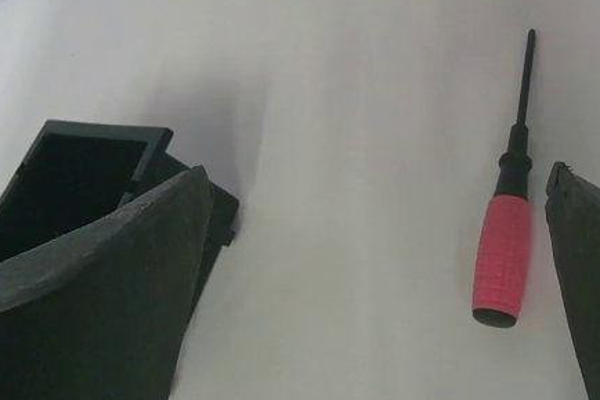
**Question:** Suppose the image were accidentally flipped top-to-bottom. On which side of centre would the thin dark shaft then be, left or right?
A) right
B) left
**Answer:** A

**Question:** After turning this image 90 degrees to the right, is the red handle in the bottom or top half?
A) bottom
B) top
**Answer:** A

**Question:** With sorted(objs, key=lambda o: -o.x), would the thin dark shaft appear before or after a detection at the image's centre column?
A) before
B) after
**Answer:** A

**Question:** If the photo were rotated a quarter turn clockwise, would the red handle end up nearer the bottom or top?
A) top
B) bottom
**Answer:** B

